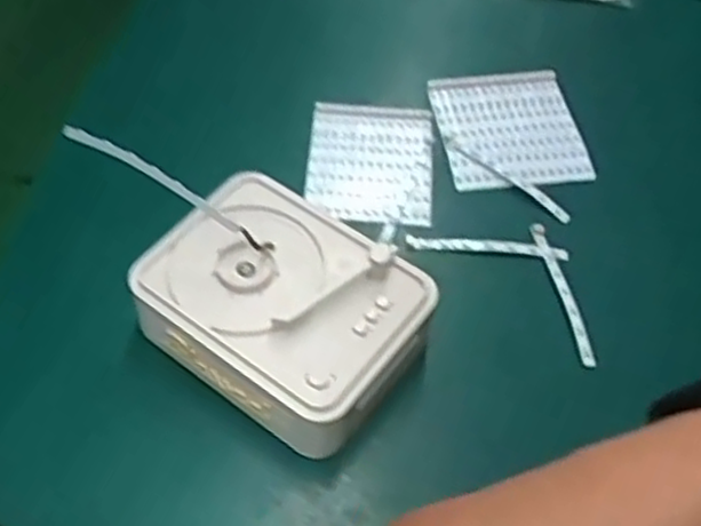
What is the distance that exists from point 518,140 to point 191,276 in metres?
0.230

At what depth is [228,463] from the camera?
379mm

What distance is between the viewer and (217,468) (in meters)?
0.378

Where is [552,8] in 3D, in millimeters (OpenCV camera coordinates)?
(140, -177, 592)

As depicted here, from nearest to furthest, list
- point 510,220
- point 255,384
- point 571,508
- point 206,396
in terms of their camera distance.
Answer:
point 571,508 → point 255,384 → point 206,396 → point 510,220

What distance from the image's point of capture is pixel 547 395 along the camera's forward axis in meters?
0.413

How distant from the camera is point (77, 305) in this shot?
446mm

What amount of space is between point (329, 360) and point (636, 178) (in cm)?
27.3

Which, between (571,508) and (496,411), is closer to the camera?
(571,508)

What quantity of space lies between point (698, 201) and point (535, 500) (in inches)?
13.14

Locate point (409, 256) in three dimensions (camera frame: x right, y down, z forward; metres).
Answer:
(0.032, -0.003, 0.458)

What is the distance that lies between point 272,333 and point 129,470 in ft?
0.324

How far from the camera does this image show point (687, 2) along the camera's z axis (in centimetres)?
59.1

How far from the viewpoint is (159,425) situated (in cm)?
39.4

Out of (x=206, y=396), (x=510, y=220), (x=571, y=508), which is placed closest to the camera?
(x=571, y=508)

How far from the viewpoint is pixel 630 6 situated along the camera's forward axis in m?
0.585

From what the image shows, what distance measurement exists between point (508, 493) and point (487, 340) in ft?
0.568

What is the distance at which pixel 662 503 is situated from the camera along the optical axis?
0.819 ft

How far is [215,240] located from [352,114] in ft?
0.510

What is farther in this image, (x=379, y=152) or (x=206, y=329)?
(x=379, y=152)

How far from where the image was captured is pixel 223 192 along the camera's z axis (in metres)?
0.421

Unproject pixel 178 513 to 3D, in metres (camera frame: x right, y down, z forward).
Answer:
(-0.079, 0.115, 0.366)

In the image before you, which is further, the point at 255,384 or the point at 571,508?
the point at 255,384
